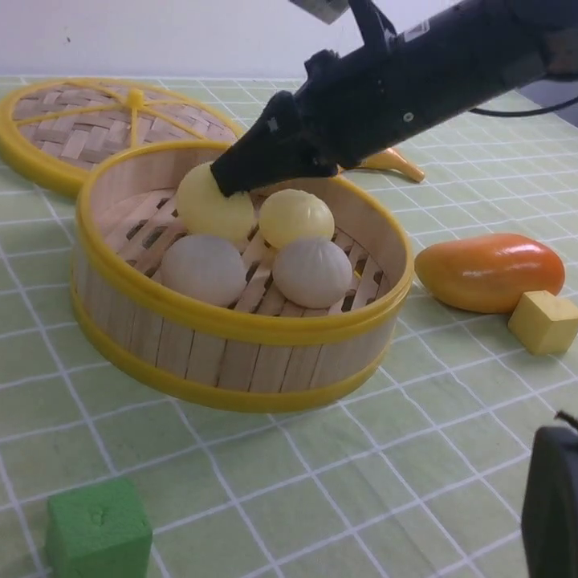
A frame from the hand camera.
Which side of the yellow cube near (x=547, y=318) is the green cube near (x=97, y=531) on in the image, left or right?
left

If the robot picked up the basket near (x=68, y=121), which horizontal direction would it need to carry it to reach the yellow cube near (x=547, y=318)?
right

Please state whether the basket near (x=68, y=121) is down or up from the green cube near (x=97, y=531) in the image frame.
up

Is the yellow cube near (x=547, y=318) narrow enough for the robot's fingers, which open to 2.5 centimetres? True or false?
false

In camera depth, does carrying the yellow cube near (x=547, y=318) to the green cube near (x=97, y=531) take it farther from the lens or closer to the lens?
closer

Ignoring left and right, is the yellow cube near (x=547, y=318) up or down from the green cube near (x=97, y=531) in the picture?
up

